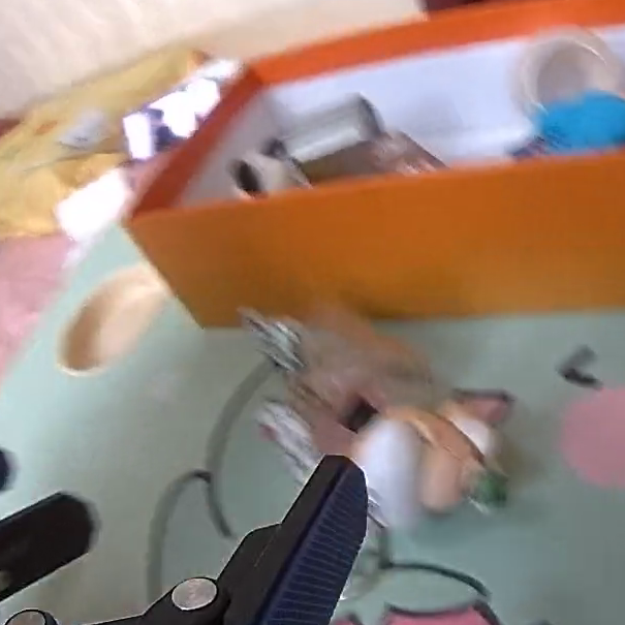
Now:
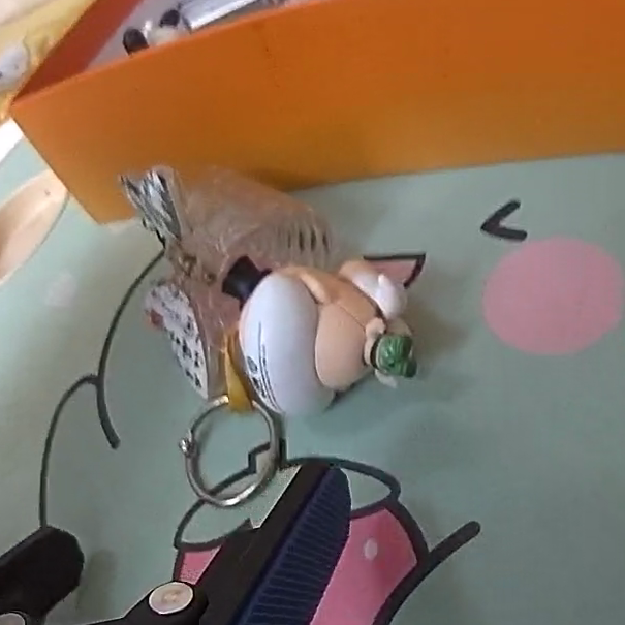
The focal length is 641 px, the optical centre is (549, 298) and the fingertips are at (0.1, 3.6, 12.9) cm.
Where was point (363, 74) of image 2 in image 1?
[461, 239]
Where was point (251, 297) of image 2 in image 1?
[364, 431]
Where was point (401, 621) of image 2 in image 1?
out of view
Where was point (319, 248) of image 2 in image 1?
[420, 387]
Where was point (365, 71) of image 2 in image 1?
[463, 236]
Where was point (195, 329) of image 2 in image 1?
[310, 447]
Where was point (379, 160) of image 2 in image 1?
[469, 304]
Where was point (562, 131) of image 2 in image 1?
out of view
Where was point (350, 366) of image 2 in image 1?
[449, 494]
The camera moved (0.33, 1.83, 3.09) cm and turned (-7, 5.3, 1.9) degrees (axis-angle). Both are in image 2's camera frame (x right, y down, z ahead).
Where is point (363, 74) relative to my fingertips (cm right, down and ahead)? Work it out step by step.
Match in image 1: (461, 239)
Lens distortion: too large to triangulate
Depth by eye ≈ 15.9 cm
Right of the camera ≈ -5.0 cm
Down from the camera ≈ -6.0 cm
Offset = (right, down, depth) - fingertips = (-5.0, -6.0, 15.9) - (0.1, 3.6, 12.9) = (-5.1, -9.6, 3.0) cm
Is that point where the fingertips would close? no
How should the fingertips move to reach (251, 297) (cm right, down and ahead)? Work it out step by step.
Match in image 1: (364, 431)
Lens distortion: too large to triangulate
Depth by eye ≈ 12.8 cm
Right of the camera ≈ -6.4 cm
Down from the camera ≈ 0.0 cm
Offset = (right, down, depth) - fingertips = (-6.4, 0.0, 12.8) - (0.1, 3.6, 12.9) = (-6.5, -3.6, -0.1) cm
Is that point where the fingertips would close? no
